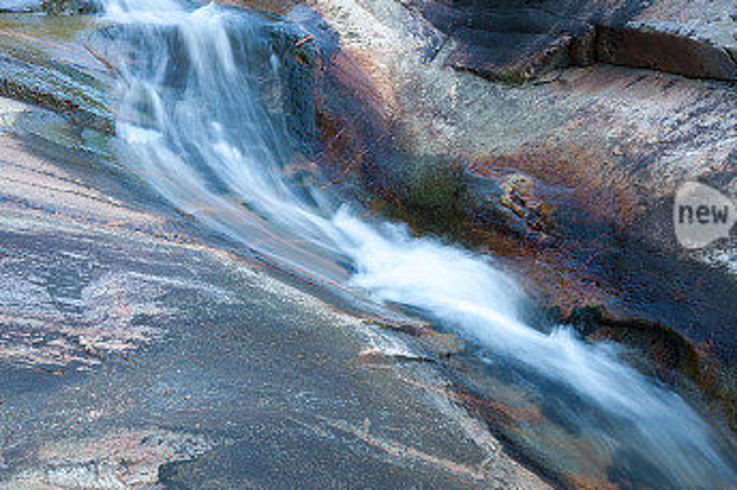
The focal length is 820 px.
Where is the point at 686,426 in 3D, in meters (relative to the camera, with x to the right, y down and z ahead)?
(1.10, 0.64, 3.03)

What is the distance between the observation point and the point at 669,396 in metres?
3.13

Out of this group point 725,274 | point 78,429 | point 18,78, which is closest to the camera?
point 78,429

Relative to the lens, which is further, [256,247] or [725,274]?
[256,247]

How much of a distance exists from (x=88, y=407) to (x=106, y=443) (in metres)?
0.14

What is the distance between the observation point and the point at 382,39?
207 inches

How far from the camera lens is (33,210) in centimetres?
294

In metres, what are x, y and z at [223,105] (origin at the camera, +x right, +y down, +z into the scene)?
(-0.97, -0.92, 5.28)

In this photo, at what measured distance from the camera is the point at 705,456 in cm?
293

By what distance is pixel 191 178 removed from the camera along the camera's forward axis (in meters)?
4.50

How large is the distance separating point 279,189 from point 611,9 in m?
2.01

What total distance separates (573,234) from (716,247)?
62cm

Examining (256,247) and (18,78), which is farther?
(18,78)

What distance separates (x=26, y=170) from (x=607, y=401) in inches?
100

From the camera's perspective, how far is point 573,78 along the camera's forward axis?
14.3ft

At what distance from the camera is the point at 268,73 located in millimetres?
5373

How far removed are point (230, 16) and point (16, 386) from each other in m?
4.64

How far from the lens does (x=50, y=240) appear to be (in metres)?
2.66

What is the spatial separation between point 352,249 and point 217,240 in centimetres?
78

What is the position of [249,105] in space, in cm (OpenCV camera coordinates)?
(-79, -91, 525)

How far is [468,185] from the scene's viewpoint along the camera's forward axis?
4.19 m

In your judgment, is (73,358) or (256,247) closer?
(73,358)

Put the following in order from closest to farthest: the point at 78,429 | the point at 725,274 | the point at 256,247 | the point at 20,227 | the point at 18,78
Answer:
the point at 78,429
the point at 20,227
the point at 725,274
the point at 256,247
the point at 18,78
